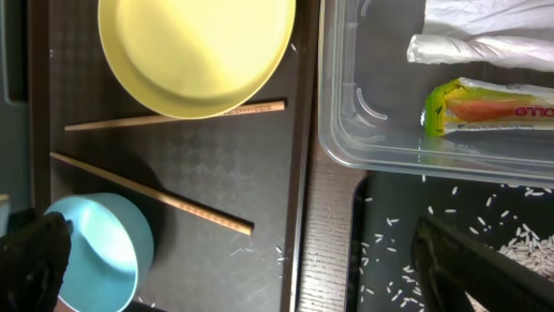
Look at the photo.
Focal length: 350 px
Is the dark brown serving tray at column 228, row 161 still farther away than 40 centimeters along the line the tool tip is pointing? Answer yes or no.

no

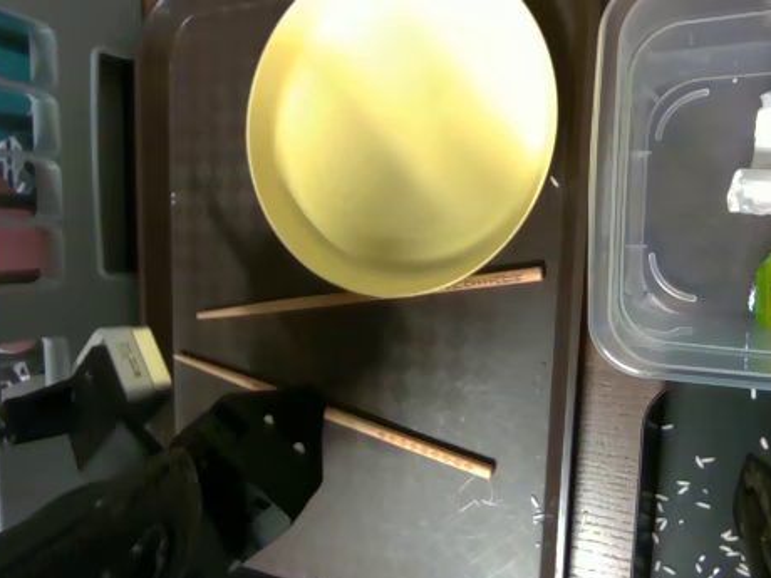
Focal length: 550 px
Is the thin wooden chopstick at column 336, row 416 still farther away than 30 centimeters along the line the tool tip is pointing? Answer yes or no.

no

